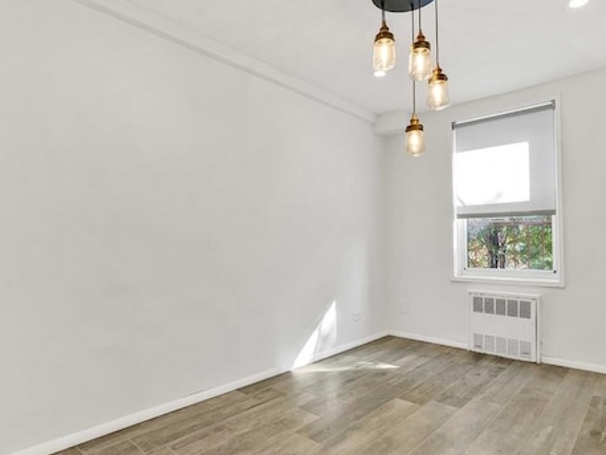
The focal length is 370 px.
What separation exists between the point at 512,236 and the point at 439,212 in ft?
2.67

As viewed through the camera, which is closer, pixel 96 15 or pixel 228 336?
pixel 96 15

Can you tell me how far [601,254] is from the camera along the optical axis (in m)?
3.19

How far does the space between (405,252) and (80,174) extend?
11.5 ft

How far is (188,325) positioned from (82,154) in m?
1.35

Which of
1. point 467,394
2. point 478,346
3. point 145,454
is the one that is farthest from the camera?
point 478,346

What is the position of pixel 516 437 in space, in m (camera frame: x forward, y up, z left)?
(2.16, -1.28, -1.31)

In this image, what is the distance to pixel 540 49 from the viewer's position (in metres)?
2.93

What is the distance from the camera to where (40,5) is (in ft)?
7.30

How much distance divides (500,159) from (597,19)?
157 centimetres

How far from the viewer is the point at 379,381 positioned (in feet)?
10.3

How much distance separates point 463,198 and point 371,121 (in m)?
1.45

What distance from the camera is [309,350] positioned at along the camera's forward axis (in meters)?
3.67

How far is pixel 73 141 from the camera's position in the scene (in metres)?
2.31

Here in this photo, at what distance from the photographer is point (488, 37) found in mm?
2779

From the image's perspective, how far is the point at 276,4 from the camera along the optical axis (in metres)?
2.46

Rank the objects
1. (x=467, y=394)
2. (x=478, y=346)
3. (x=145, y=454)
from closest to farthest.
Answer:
(x=145, y=454) < (x=467, y=394) < (x=478, y=346)

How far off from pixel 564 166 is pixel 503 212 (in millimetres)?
700

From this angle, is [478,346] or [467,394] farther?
[478,346]

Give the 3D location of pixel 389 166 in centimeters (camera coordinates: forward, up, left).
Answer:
(475, 79, -113)

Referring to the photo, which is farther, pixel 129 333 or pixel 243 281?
pixel 243 281

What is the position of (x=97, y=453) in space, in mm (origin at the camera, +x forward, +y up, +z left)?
(2159, -1297, 1176)

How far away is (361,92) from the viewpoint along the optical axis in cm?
391
